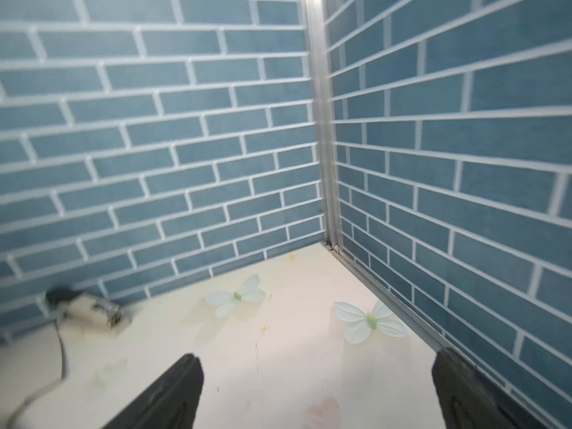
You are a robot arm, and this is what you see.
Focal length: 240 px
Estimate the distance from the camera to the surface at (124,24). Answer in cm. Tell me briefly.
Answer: Depth: 38.9 cm.
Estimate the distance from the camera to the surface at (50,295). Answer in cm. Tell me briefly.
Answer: Depth: 46.0 cm.
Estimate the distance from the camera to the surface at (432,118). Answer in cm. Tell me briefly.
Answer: Depth: 27.7 cm.
